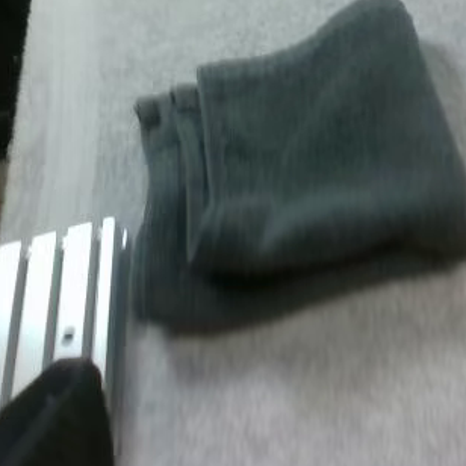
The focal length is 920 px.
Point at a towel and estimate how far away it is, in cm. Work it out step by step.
Position in the image: (309, 182)
Opposite edges: (140, 228), (443, 117)
Span in the image = √((443 - 140)² + (228 - 117)²) = 323 px
Real span ≈ 14.8 cm
Depth = focal length × real span / span in the image = 920 × 14.8 / 323 = 42.2 cm
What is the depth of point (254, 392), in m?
0.379
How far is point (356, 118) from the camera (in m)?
0.417
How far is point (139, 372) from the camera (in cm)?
40.2
